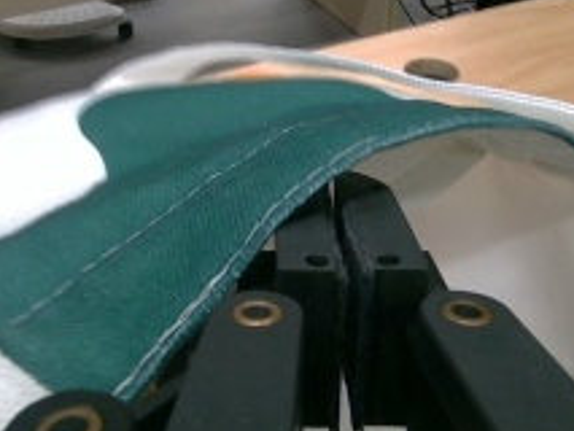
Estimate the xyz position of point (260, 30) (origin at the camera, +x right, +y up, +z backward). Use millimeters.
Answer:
(-92, 623, -1940)

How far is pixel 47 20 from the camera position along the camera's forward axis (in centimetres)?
177.2

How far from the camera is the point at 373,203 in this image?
10.4 centimetres

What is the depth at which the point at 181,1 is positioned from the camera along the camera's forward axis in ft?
6.990

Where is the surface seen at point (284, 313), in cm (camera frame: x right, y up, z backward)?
(0.0, -1.2, -7.3)

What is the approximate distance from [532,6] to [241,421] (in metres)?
0.693

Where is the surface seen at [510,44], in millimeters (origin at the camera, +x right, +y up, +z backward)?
(220, 169, -574)

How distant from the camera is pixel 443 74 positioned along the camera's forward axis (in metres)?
0.531

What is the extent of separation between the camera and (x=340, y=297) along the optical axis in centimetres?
8.4

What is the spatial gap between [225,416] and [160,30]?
2041 mm

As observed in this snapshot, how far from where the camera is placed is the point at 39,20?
5.806 ft

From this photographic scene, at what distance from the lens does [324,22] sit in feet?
6.502

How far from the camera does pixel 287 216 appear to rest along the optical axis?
0.098 m

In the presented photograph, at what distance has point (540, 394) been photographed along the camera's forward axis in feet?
0.193
